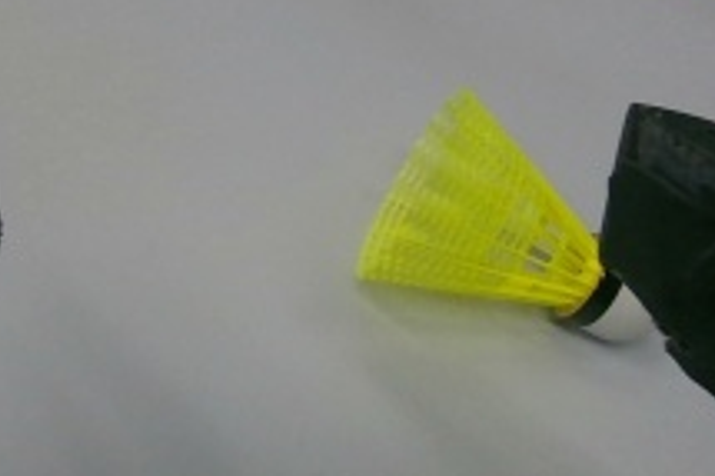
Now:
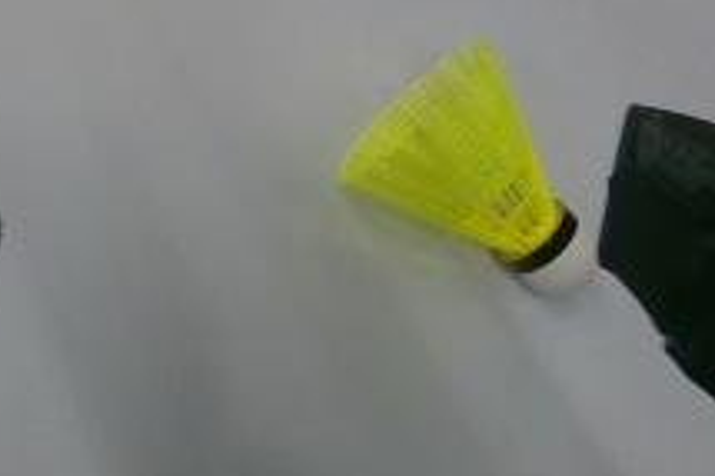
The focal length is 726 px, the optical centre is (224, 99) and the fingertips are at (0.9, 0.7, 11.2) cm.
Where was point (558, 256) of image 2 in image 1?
[613, 302]
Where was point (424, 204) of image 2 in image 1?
[451, 279]
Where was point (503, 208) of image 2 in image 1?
[538, 264]
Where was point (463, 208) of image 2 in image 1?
[496, 273]
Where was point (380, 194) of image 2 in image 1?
[406, 287]
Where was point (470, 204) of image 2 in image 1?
[502, 268]
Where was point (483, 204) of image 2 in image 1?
[516, 265]
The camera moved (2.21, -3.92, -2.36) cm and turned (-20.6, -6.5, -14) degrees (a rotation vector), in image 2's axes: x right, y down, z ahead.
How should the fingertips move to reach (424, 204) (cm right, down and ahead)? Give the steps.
Match in image 1: (451, 279)
Lens distortion: small
Without the rotation = (451, 279) rotated by (20.6, 6.5, 14) degrees = (515, 78)
Disparity in y = 78 - 204 = -126 px
Pixels from centre = 78 - 99 = -21 px
Depth = (focal length · move down - pixels from centre · move ahead) / disparity = (726 · (-3.92) - (-21) · (-2.36)) / (-126) = (-2845.92 - 49.56) / (-126) = -2895.48 / (-126) = 23.0 cm
Right of the camera = (x - centre x) · depth / focal length = (424 - 224) · 23.0 / 726 = 6.3 cm
Down from the camera = (y - centre y) · depth / focal length = (204 - 99) · 23.0 / 726 = 3.3 cm
From the fingertips = (right, down, depth) - fingertips = (6.3, 3.3, 23.0) - (0.9, 0.7, 11.2) = (5.4, 2.6, 11.8) cm
If I closed now, would that point be between the fingertips? no
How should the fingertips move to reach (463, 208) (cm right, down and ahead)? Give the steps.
Match in image 1: (496, 273)
Lens distortion: small
Without the rotation = (496, 273) rotated by (20.6, 6.5, 14) degrees = (562, 84)
Disparity in y = 84 - 208 = -124 px
Pixels from centre = 84 - 99 = -15 px
Depth = (focal length · move down - pixels from centre · move ahead) / disparity = (726 · (-3.92) - (-15) · (-2.36)) / (-124) = (-2845.92 - 35.4) / (-124) = -2881.32 / (-124) = 23.2 cm
Right of the camera = (x - centre x) · depth / focal length = (463 - 224) · 23.2 / 726 = 7.6 cm
Down from the camera = (y - centre y) · depth / focal length = (208 - 99) · 23.2 / 726 = 3.5 cm
From the fingertips = (right, down, depth) - fingertips = (7.6, 3.5, 23.2) - (0.9, 0.7, 11.2) = (6.7, 2.8, 12.0) cm
If I closed now, would that point be between the fingertips? no
